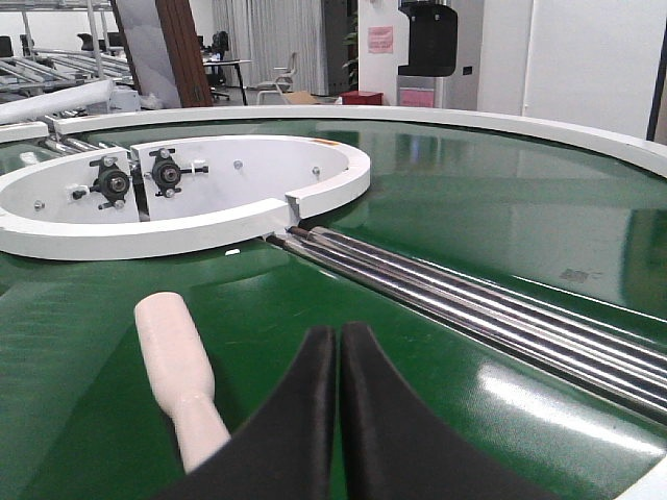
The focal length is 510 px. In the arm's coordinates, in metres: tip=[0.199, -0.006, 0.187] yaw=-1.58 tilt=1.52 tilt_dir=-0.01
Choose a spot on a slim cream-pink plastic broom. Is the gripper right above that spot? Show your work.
Slim cream-pink plastic broom: at (172, 348)
Going straight down, the gripper lands at: (335, 361)
Error right in the image ≈ -0.109 m
Error up in the image ≈ 0.186 m
Image right, in the arm's axes = (cos(yaw), sin(yaw)) = (cos(-1.58), sin(-1.58)) = (-0.009, -1.000)
Image up, in the arm's axes = (-sin(yaw), cos(yaw)) = (1.000, -0.009)
Move = error right × image right + error up × image up = -0.109 × (-0.009, -1.000) + 0.186 × (1.000, -0.009) = (0.187, 0.107) m
Target = tip + move = (0.199, -0.006) + (0.187, 0.107) = (0.386, 0.101) m
Length of the move = √(0.187² + 0.107²) = 0.215 m
Lined up (within 0.02 m)? 0.215 ≥ 0.02, so no
